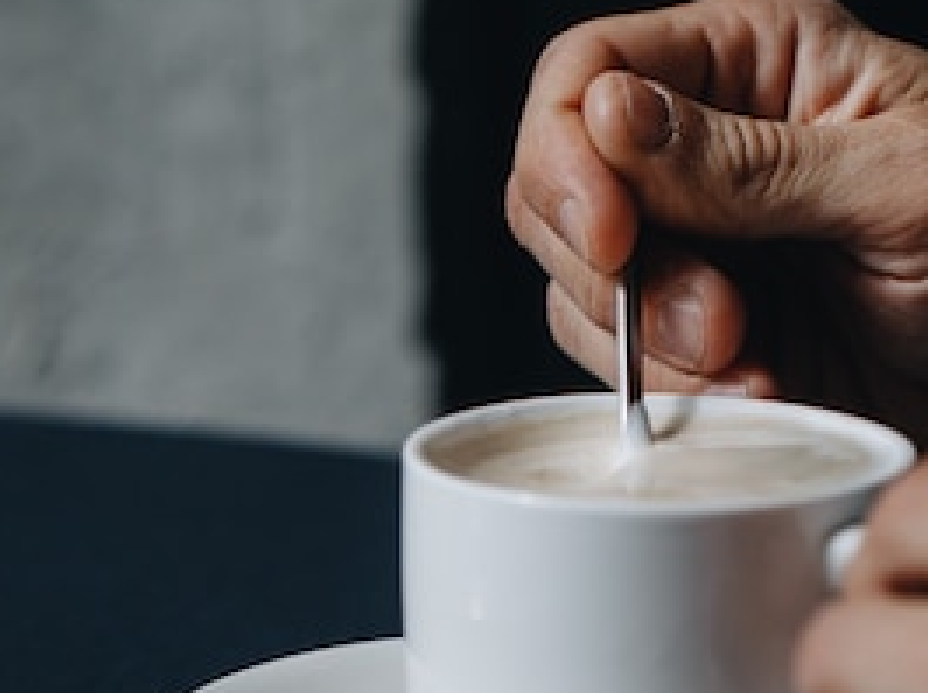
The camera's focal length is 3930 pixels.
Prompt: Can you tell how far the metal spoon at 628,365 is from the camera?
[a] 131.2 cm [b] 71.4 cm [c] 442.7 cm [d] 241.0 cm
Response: b

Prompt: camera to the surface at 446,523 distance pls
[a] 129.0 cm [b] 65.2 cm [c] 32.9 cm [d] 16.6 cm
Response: b

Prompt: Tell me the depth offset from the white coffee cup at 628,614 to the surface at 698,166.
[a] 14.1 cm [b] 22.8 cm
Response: a

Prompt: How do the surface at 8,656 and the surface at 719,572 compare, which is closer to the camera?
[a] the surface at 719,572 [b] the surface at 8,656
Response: a

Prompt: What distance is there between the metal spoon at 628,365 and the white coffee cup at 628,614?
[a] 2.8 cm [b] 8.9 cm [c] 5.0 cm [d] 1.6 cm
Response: b

